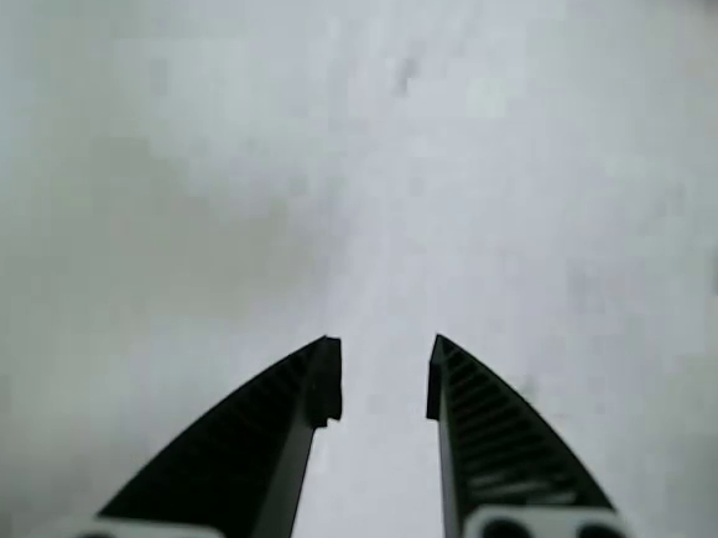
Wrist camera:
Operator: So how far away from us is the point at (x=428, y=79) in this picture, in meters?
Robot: 0.174 meters from the camera.
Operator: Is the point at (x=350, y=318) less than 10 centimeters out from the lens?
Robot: No
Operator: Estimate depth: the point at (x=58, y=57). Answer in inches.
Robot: Somewhere near 7.2 inches.
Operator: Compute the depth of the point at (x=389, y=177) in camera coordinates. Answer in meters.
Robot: The point at (x=389, y=177) sits about 0.174 meters away.
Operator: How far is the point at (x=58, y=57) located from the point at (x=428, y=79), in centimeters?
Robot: ~11.9 centimeters
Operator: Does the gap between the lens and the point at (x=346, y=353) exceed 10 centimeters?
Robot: Yes
